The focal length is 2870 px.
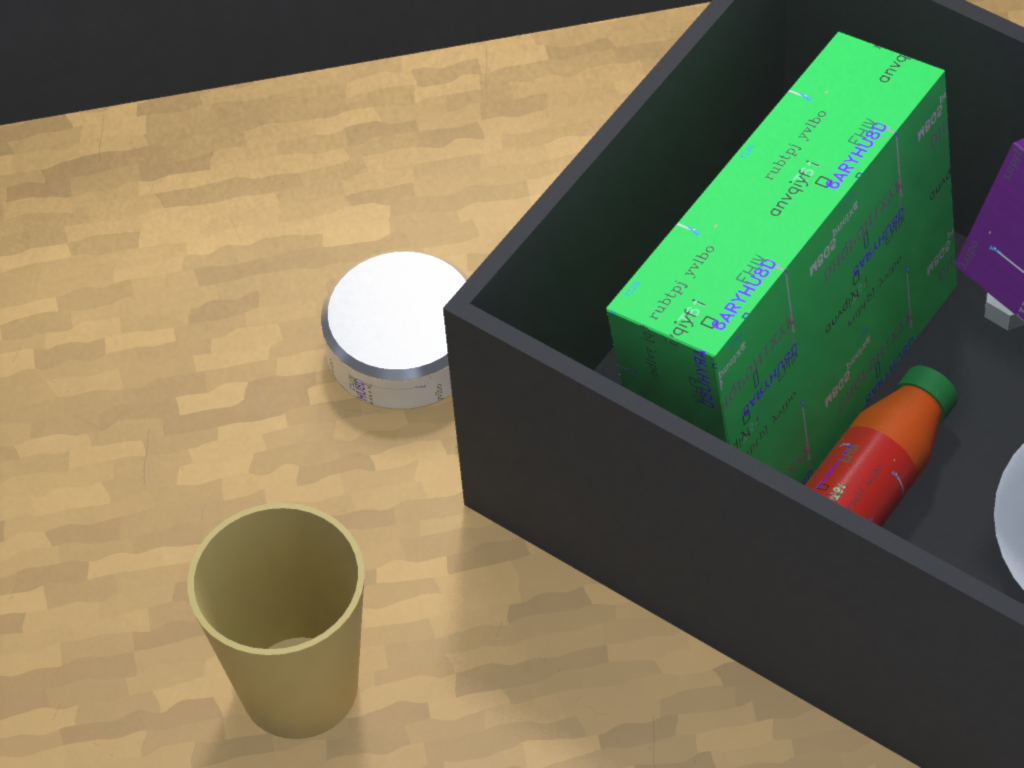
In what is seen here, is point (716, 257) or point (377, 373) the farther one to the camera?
point (377, 373)

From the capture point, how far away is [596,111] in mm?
1632

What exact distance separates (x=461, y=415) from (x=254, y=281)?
8.32 inches

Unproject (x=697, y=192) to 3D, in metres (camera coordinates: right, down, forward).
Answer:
(0.099, -0.102, 1.530)

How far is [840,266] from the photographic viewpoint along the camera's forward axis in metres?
1.399

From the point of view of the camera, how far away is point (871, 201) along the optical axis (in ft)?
4.595

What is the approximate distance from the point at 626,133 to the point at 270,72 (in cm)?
53.1

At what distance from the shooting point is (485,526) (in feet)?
4.836

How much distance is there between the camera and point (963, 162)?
151.9 cm

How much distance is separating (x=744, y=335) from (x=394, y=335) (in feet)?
0.776

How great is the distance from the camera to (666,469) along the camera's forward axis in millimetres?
1324

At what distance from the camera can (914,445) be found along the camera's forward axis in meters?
1.443

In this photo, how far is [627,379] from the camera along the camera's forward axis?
138.4cm

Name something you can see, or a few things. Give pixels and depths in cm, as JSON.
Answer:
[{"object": "cup", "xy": [279, 604], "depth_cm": 141.5}, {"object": "can", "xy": [391, 329], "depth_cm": 150.6}]

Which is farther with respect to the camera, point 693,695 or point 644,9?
point 644,9

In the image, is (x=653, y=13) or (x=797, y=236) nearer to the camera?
(x=797, y=236)

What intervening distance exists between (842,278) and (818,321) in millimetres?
25

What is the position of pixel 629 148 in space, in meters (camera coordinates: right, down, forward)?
(0.058, -0.117, 1.421)
